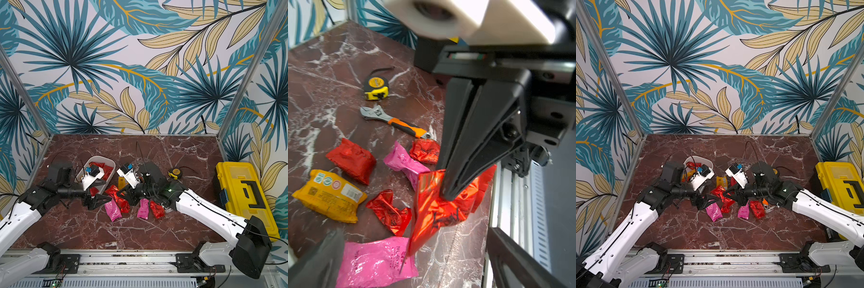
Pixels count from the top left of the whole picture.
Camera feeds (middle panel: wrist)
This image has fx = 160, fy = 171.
how far forward must the claw go to be level with the red tea bag located at (437,212)
Give it in cm. Leave out the unit. 1.9
What side-to-side motion aligns the claw with the red tea bag located at (437,212)? Give it in cm. Leave out the unit. Positive means right. 1.6
